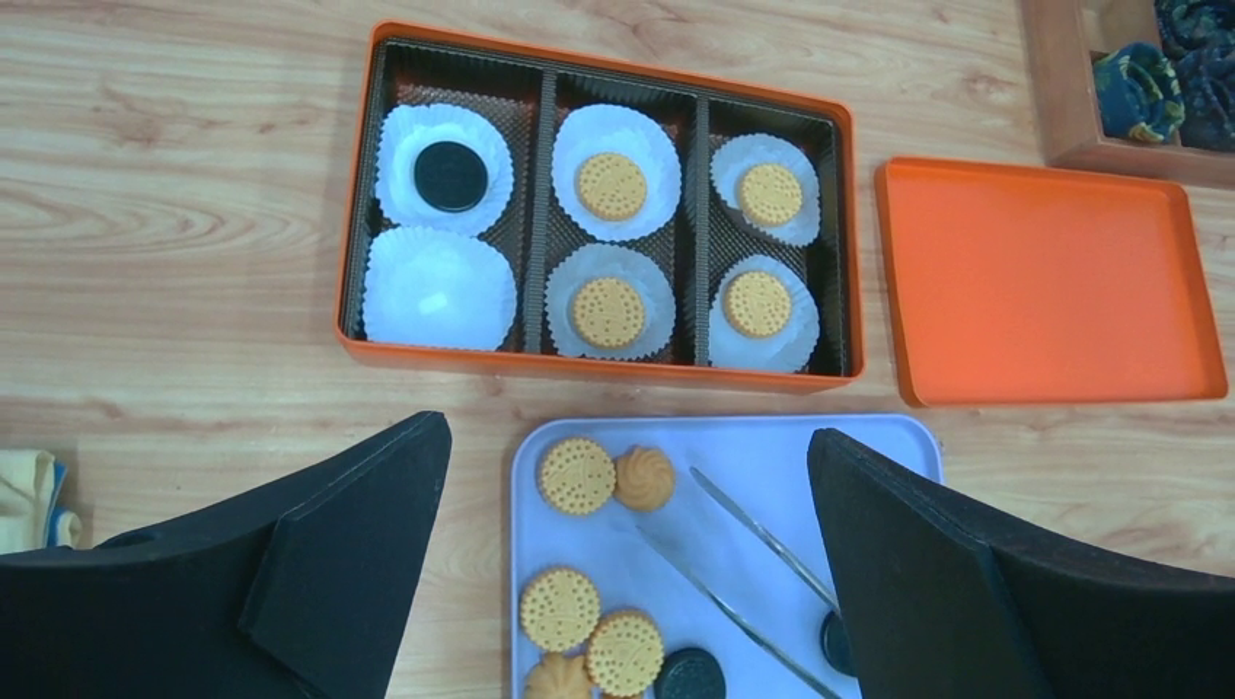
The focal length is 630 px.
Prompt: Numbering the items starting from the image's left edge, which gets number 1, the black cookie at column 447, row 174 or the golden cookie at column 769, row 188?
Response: The black cookie

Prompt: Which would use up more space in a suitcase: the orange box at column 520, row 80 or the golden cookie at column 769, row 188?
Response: The orange box

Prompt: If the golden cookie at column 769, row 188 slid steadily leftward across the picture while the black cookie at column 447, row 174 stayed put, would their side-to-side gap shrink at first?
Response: Yes

